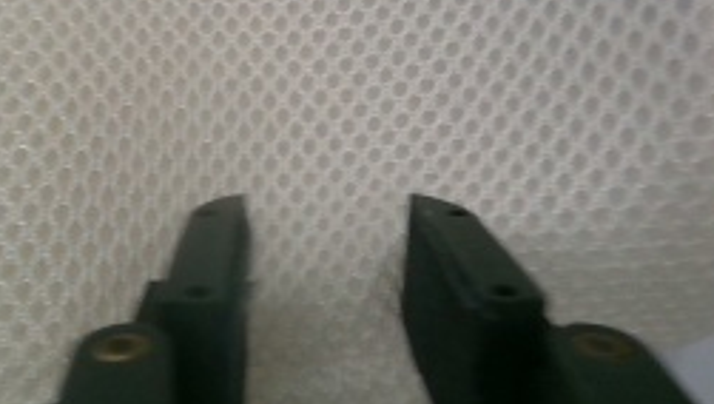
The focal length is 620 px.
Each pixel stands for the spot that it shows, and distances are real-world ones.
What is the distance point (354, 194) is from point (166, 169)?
31mm

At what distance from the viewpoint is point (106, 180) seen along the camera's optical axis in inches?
3.65

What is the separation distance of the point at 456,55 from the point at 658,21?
3.0 centimetres

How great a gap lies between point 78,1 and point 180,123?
2.7 cm

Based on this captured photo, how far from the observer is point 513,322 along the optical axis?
72 millimetres

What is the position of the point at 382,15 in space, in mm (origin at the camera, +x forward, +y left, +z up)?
(106, -4, 31)

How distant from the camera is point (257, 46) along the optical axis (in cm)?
10.4

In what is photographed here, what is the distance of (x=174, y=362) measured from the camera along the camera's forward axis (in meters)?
0.069

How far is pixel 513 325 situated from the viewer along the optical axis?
0.237 ft

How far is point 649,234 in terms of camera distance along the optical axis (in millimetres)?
102

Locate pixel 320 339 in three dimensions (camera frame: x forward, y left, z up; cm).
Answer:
(9.8, 0.6, -2.2)

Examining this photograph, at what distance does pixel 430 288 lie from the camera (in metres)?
0.086

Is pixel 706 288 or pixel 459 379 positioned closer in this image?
pixel 459 379

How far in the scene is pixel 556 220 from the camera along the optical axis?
0.103 metres

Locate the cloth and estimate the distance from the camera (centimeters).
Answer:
(277,38), 10.5 centimeters

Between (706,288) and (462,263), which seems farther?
(706,288)

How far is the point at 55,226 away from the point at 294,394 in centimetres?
4.5
